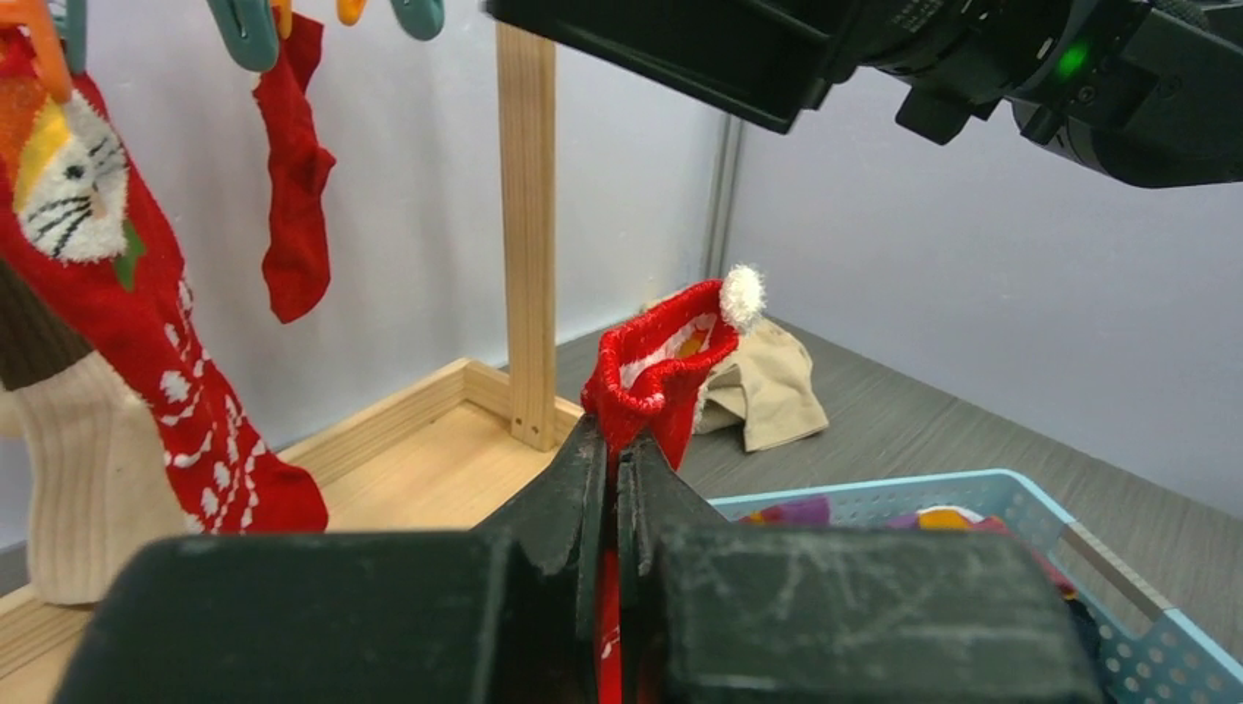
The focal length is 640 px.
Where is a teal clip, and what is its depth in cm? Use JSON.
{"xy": [252, 40], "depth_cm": 20.5}
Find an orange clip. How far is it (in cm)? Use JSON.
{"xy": [49, 50], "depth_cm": 19.3}
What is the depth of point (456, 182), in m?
0.676
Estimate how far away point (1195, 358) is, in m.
0.629
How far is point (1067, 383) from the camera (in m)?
0.713
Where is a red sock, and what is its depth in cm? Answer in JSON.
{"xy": [299, 160], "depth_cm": 47.4}
